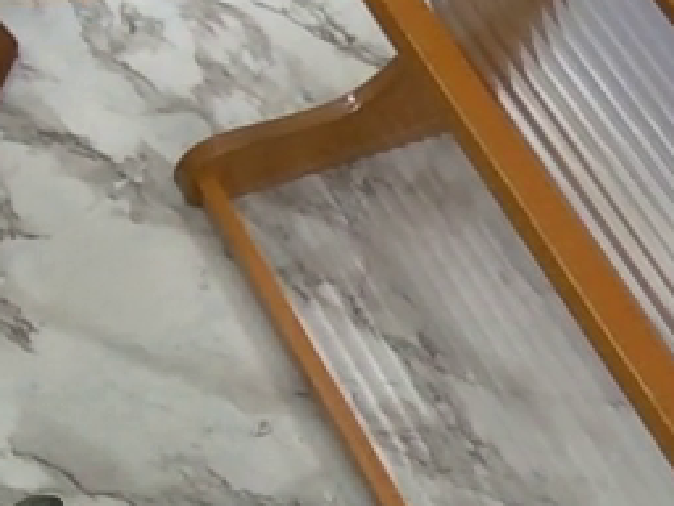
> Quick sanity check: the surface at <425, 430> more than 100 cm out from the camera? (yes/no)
No.
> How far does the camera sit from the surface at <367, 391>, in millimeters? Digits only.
474
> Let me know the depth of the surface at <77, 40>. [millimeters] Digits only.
547
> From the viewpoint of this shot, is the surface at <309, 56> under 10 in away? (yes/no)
No.
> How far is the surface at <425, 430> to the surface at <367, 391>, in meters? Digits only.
0.032
